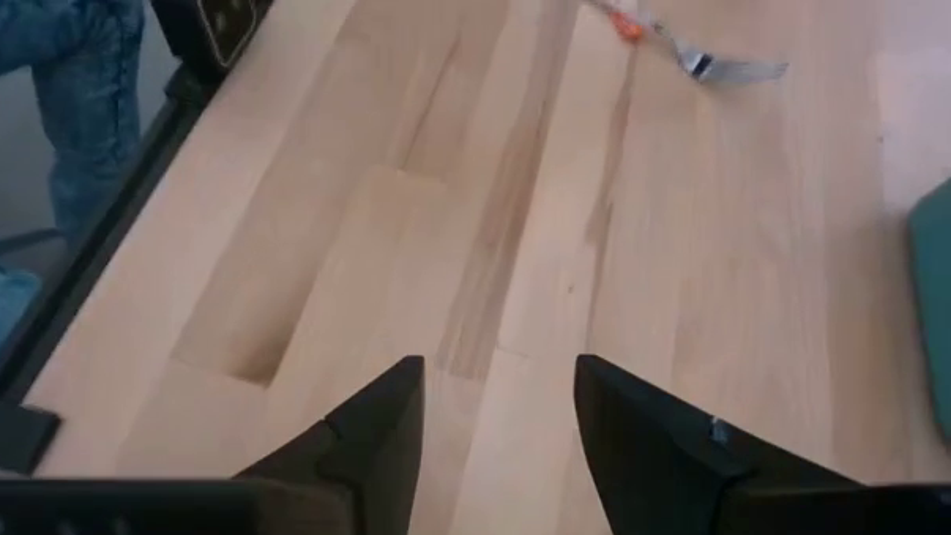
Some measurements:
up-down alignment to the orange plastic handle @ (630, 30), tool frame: 9.8 centimetres up
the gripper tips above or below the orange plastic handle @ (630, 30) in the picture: below
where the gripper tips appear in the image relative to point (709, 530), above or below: above
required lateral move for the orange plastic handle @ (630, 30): right
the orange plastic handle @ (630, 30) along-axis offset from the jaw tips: 30.4 centimetres
